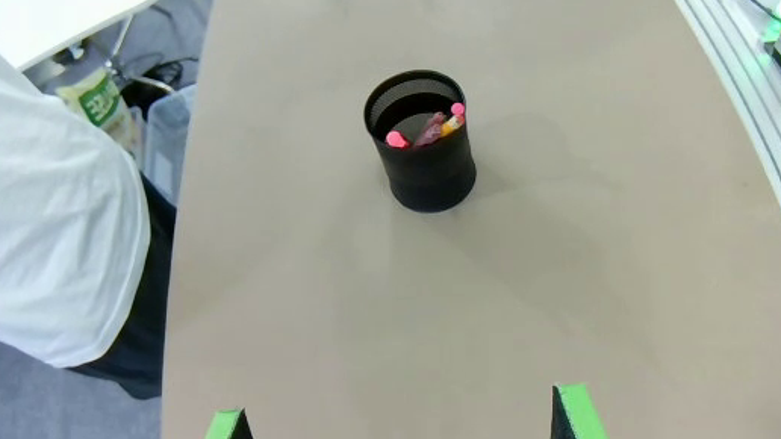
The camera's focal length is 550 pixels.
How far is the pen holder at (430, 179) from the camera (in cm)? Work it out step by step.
Actual span ~ 12.4 cm
Edge pixels: (408, 71), (431, 211)
Apparent span = sqrt((431 - 408)**2 + (211 - 71)**2) = 142 px
Depth = focal length * actual span / apparent span = 550 * 12.4 / 142 = 48.0 cm
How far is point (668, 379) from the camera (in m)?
0.391
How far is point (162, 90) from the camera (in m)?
1.873
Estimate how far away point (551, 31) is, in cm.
55.9
